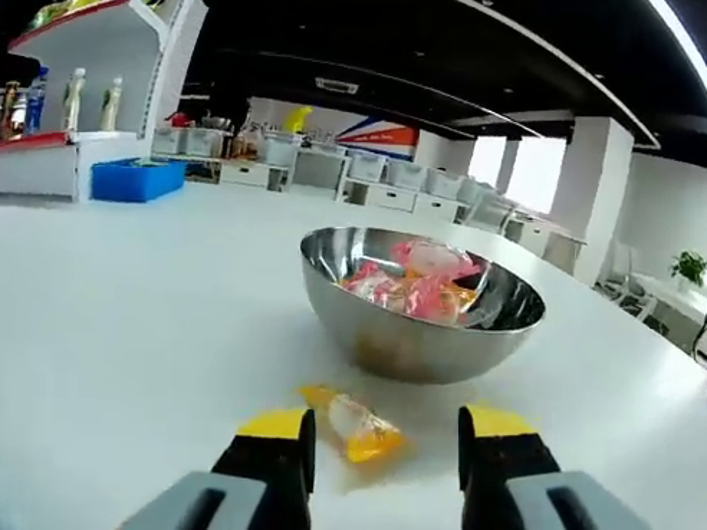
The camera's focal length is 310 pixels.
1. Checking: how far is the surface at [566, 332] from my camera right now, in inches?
14.3 inches
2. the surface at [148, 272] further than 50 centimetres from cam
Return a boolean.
false
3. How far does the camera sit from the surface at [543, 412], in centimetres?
20.1 centimetres
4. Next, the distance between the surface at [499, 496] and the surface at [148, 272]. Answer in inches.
15.2 inches
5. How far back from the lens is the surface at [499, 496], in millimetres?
42 millimetres
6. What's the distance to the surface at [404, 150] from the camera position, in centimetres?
588.3 centimetres
